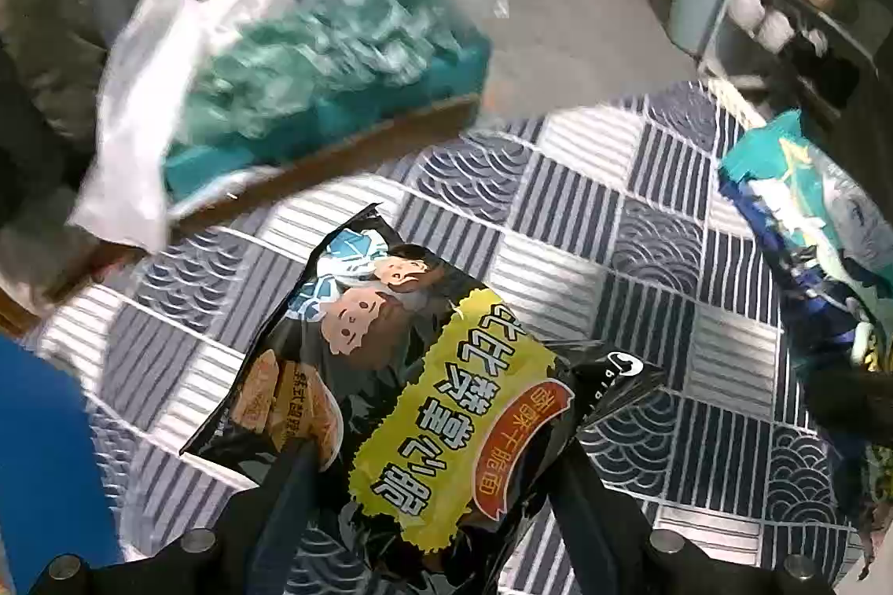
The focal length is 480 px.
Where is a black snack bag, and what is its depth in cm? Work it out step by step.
Pixel: (417, 390)
Edge pixels: (340, 541), (497, 295)
Size in the image = sqrt((497 - 340)^2 + (541 - 295)^2) = 292 px
Real size: about 7.4 cm
Distance = focal length * real size / size in the image = 480 * 7.4 / 292 = 12.2 cm
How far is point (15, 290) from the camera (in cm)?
51.7
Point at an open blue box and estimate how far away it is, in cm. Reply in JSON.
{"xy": [31, 421], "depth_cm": 19.7}
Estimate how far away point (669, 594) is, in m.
0.06
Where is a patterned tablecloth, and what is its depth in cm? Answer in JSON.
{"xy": [668, 264], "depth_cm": 31.7}
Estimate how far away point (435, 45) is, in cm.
39.1
